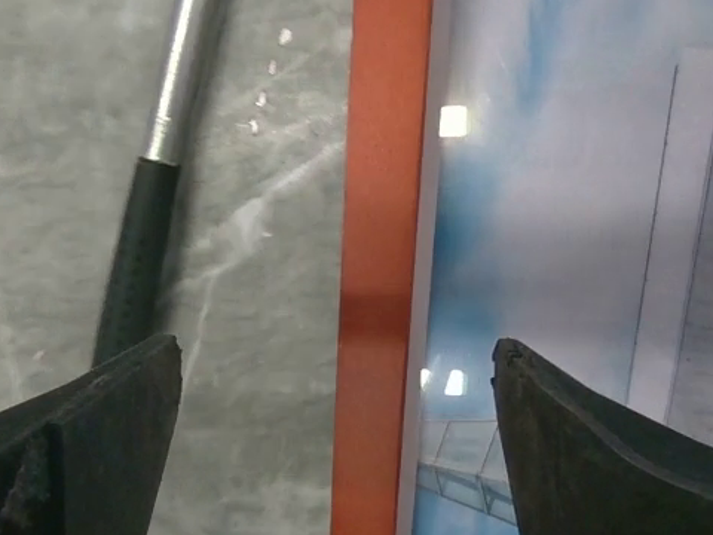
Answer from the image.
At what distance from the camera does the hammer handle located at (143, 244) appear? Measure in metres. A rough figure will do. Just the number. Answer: 0.22
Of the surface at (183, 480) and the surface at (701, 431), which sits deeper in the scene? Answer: surface at (183, 480)
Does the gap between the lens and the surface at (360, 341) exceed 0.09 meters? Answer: Yes.
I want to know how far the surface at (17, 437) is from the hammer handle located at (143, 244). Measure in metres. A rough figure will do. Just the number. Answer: 0.14
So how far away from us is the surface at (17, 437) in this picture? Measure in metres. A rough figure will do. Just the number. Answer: 0.09
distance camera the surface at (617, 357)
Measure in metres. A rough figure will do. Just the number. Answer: 0.19
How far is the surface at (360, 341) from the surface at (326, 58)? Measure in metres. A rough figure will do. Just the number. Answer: 0.09
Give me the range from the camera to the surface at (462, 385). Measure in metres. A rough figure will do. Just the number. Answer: 0.21
